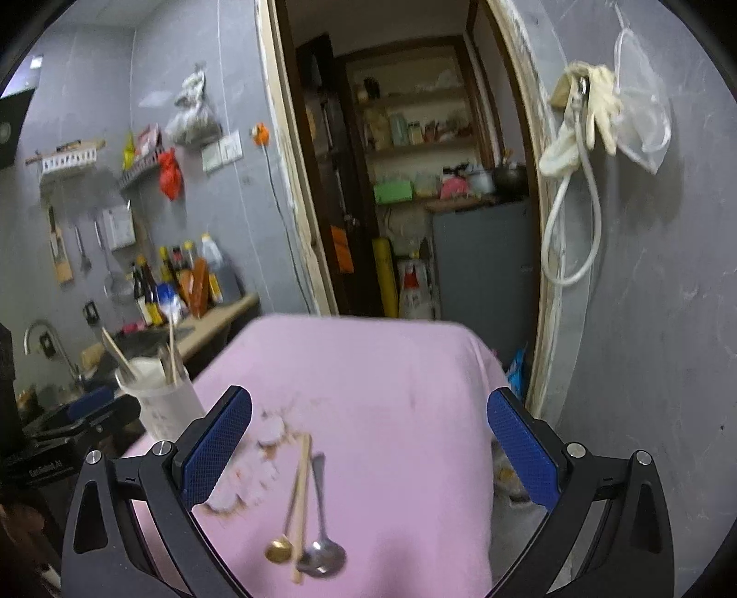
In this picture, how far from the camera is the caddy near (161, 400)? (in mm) roughly 237 mm
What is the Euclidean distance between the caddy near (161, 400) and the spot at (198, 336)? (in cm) roughly 51.2 cm
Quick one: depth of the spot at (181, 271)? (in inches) roughly 35.5 in
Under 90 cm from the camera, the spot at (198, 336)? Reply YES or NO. YES
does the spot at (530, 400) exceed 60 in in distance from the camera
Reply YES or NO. NO
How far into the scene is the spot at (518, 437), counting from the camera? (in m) roughly 0.077 m
